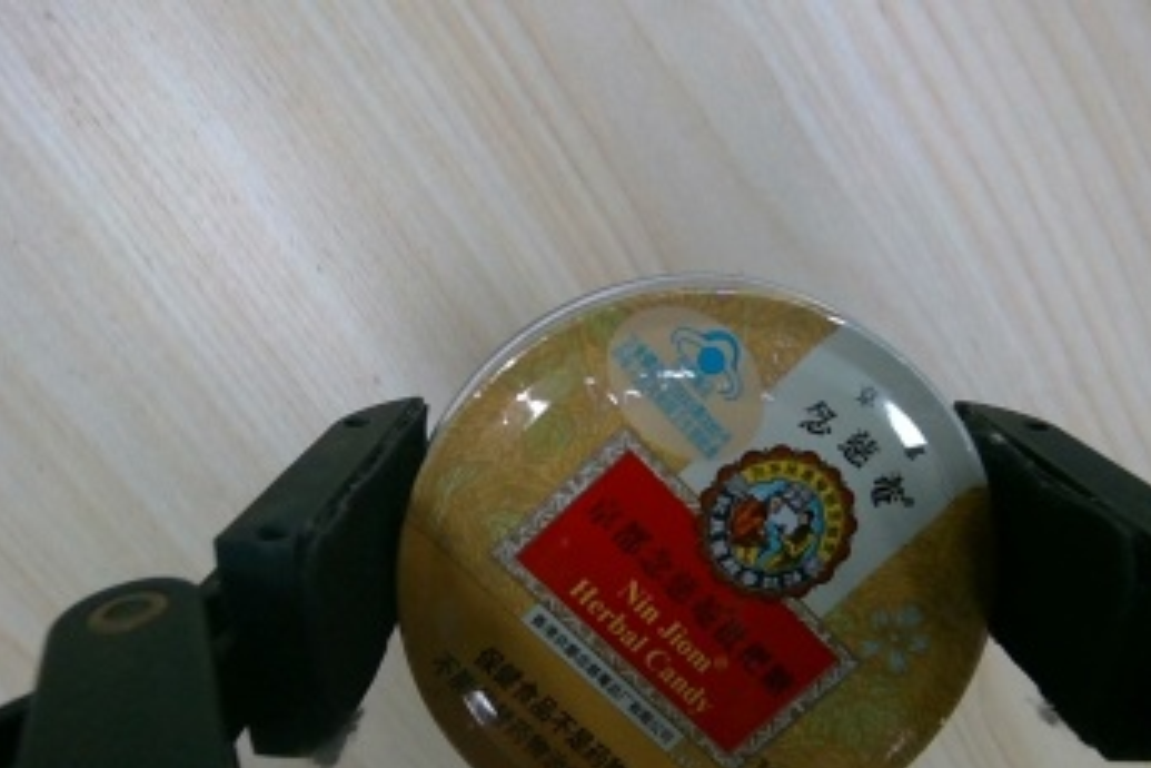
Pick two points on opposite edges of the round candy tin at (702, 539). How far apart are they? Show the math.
Real size ≈ 5.9 cm
Edges: (405, 539), (985, 539)
Apparent size = 985 − 405 = 580 px
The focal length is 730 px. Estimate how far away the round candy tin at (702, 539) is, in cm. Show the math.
Distance = focal length × real size / apparent size = 730 × 5.9 / 580 = 7.4 cm
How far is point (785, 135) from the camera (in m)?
0.156
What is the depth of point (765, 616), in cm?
7.3
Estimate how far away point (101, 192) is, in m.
0.141
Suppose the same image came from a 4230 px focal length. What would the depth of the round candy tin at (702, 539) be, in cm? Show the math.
Distance = focal length × real size / apparent size = 4230 × 5.9 / 580 = 43.0 cm
